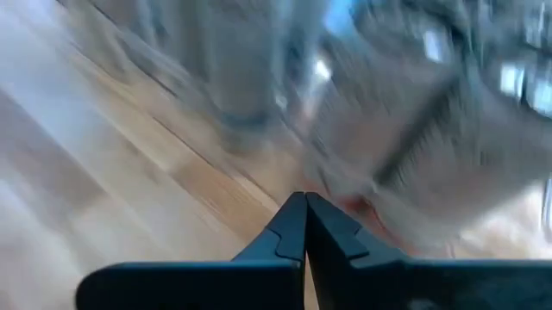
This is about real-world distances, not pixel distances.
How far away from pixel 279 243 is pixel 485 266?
41mm

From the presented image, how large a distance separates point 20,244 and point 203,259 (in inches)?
4.98

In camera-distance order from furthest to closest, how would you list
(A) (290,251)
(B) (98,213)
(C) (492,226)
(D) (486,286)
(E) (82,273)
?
1. (C) (492,226)
2. (B) (98,213)
3. (E) (82,273)
4. (A) (290,251)
5. (D) (486,286)

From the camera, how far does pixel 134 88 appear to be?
0.988ft

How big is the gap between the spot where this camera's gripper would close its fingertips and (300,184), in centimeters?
14.7

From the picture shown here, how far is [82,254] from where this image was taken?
195 mm

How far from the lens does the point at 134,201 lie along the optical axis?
0.224 m

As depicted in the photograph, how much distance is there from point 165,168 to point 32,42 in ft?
0.822

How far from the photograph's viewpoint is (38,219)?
0.672ft

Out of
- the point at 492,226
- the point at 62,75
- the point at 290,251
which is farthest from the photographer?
the point at 62,75

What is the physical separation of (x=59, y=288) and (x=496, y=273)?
0.238 m

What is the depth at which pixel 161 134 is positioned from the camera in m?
0.269

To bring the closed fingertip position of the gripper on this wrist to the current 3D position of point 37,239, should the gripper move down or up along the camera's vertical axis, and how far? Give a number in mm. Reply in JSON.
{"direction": "down", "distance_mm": 42}

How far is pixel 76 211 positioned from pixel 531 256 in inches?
14.98

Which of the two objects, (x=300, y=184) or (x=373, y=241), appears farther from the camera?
(x=300, y=184)

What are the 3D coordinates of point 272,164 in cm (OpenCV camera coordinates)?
(-1.0, 0.9, 26.6)

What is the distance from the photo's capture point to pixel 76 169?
0.234 m

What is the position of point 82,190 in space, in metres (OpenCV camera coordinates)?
(-0.162, 0.029, 0.223)

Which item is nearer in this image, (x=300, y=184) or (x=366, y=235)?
(x=366, y=235)

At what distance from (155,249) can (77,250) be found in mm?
53

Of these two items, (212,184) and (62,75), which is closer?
(212,184)

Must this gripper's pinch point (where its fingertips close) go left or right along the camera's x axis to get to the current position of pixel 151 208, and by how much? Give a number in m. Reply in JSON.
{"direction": "left", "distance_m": 0.116}

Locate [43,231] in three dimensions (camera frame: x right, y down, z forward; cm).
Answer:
(-17.4, 5.6, 20.1)

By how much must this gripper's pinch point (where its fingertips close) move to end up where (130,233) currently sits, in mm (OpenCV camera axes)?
(-125, 41, 99)

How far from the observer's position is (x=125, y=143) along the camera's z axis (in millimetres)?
257

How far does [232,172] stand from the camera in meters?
0.254

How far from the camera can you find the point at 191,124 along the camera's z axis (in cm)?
28.1
